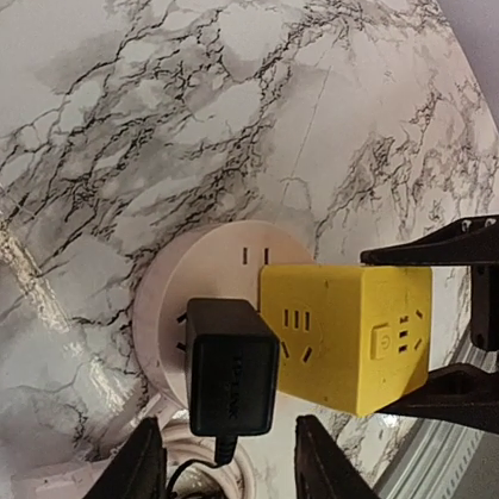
To correct an aim that landed on the black plug when the yellow plug cube at x=350, y=324 was the target, which way in the image should it move, right or left? -> Right.
If image x increased to the left instead, would the x of the yellow plug cube at x=350, y=324 minus the x of the black plug be positive or negative? -> Negative.
